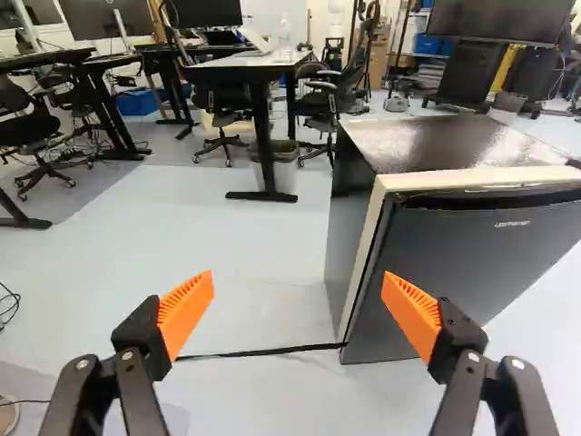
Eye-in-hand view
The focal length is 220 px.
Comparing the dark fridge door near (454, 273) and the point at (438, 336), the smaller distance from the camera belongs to the point at (438, 336).
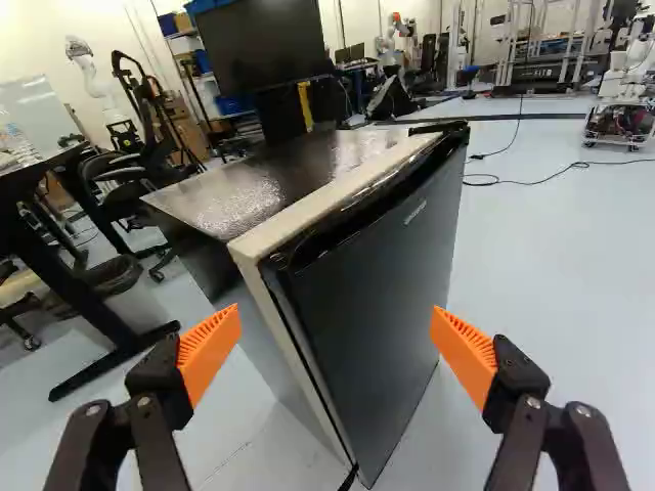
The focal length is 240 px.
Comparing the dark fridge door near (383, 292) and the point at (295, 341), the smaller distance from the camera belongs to the point at (295, 341).
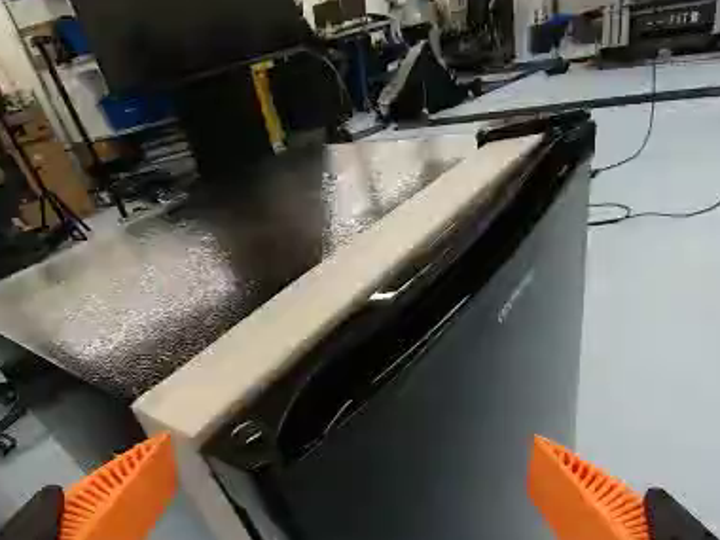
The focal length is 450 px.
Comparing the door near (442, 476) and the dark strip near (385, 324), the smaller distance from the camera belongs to the dark strip.
